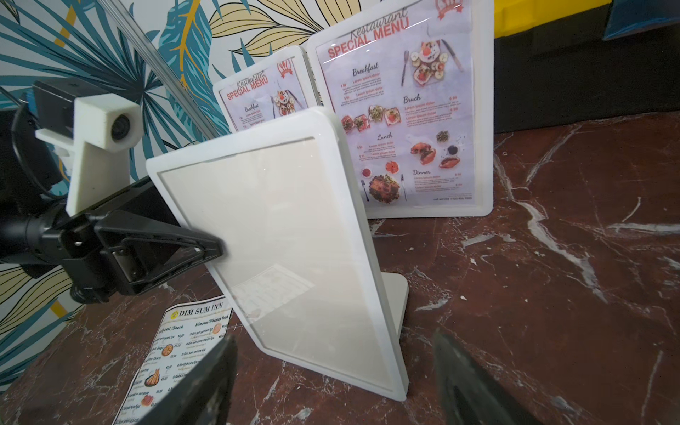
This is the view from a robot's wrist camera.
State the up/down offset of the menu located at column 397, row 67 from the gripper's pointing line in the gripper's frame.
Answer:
100 mm up
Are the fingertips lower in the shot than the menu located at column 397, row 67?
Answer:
yes
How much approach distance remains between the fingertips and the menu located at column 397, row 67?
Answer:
approx. 204 mm
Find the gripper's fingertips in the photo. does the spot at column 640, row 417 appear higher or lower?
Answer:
lower
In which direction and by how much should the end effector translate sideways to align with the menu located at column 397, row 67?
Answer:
60 mm right
